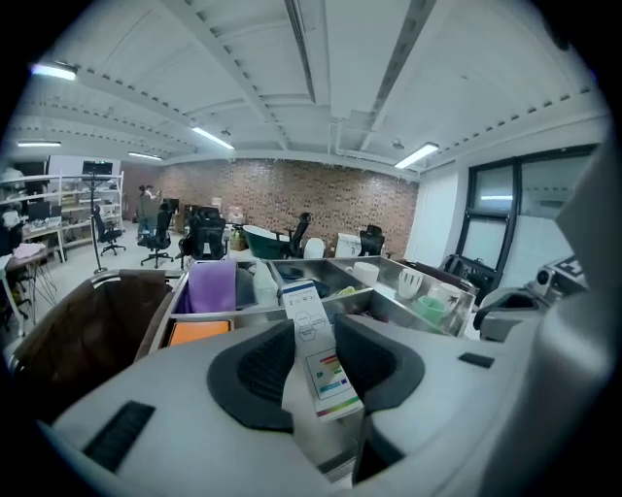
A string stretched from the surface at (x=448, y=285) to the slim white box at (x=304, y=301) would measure 0.53 m.
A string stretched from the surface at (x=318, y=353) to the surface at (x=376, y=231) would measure 2.69 m.
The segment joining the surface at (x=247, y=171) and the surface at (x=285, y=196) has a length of 1.32 m.
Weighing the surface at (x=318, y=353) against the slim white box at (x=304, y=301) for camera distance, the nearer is the surface at (x=318, y=353).
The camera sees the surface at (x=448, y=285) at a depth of 0.38 m.
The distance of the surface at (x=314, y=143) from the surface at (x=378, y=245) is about 2.78 m.
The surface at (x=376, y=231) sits 2.52 m from the camera.
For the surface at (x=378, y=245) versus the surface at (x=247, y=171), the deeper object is the surface at (x=247, y=171).
